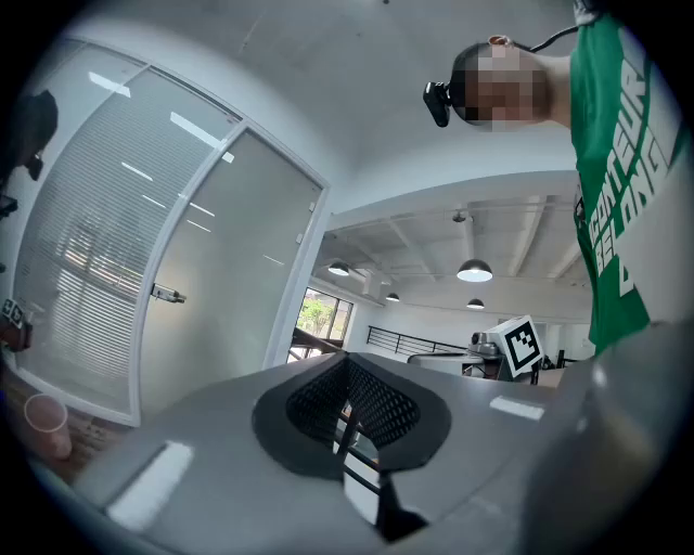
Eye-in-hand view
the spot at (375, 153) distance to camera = 162 centimetres
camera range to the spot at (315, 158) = 133 centimetres
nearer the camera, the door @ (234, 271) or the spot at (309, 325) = The door @ (234, 271)
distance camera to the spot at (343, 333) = 607 centimetres
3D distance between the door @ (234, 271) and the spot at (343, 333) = 564 centimetres
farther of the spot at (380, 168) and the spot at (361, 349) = The spot at (361, 349)
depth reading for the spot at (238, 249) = 97 centimetres
